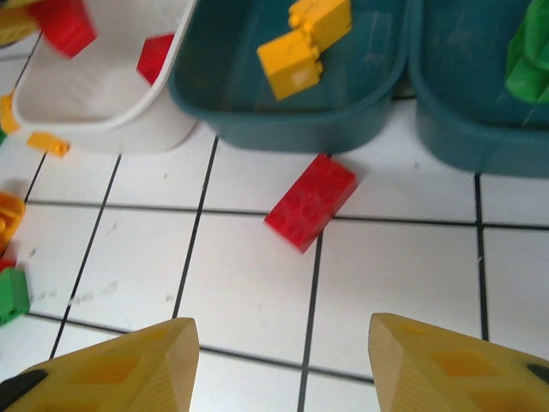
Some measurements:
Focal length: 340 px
Query: does the loose red brick located at (310, 202) fall within 20 cm of gripper tips
Result: Yes.
